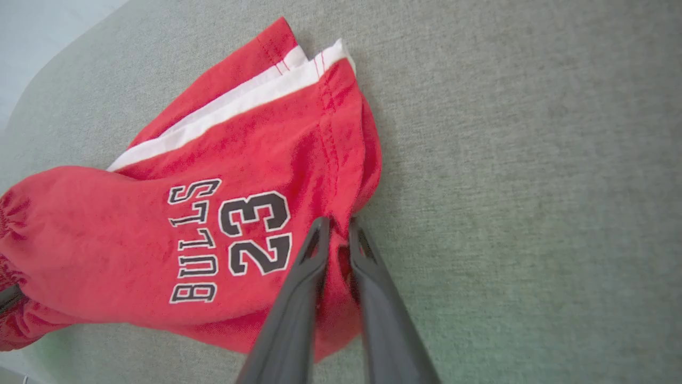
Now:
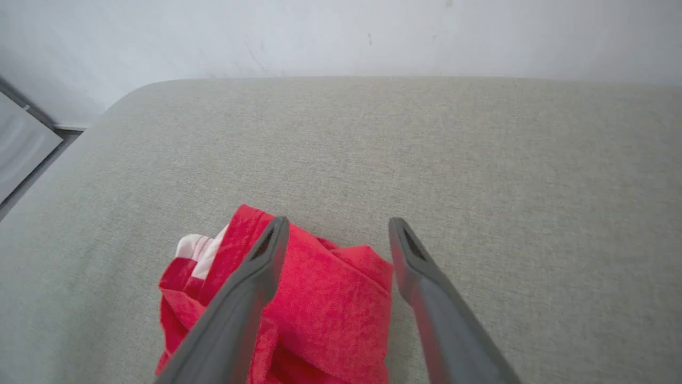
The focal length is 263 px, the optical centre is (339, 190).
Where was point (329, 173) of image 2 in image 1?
[181, 36]
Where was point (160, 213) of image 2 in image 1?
[49, 163]
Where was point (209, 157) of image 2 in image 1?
[79, 90]
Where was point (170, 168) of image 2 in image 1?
[52, 121]
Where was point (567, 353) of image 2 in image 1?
[456, 76]
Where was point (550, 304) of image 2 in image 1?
[428, 34]
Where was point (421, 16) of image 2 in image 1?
out of view
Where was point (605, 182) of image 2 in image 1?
out of view
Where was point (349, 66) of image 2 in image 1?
out of view
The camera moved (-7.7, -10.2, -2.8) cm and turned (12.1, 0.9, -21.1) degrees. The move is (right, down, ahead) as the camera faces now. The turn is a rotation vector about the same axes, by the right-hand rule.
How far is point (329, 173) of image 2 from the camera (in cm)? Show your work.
Match in image 1: (181, 36)
Lens distortion: small
With the camera's turn undone = (181, 36) rotated by (-12.1, -0.9, 21.1) degrees = (243, 61)
Disparity in y = 61 − 173 = -112 px
Pixels from centre = 61 − 190 = -129 px
Depth = (focal length × move down − pixels from centre × move ahead) ÷ disparity = (263 × (-10.2) − (-129) × (-2.8)) ÷ (-112) = (-2682.6 − 361.2) ÷ (-112) = -3043.8 ÷ (-112) = 27.2 cm
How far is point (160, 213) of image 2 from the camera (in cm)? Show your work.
Match in image 1: (49, 163)
Lens distortion: too large to triangulate
Depth by eye ≈ 28.0 cm
